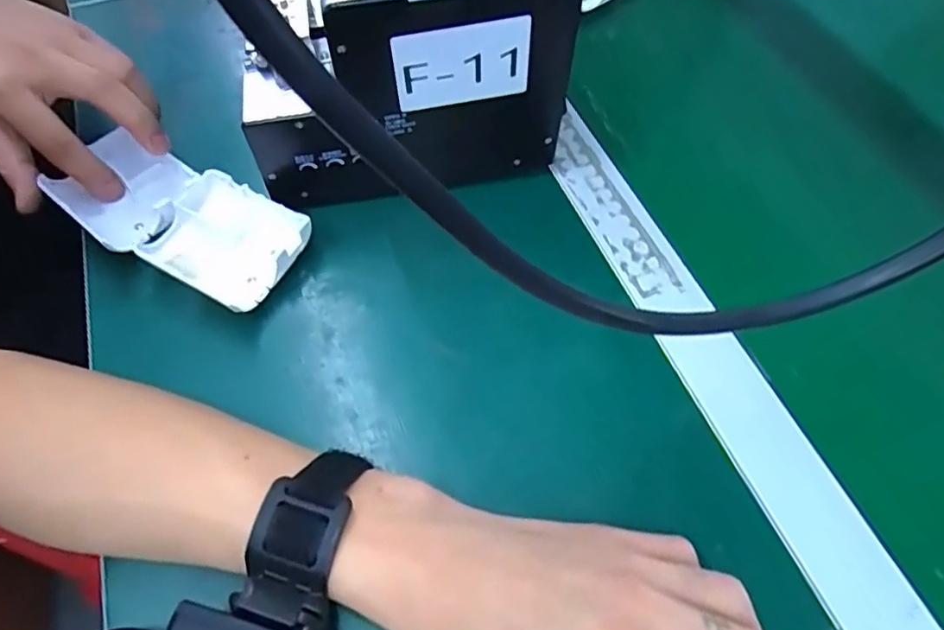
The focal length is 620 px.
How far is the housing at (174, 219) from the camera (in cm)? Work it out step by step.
Opposite edges: (40, 174), (272, 288)
Real size ≈ 16.0 cm
Apparent size = √((272 - 40)² + (288 - 174)²) = 258 px
Depth = focal length · real size / apparent size = 620 · 16.0 / 258 = 38.4 cm
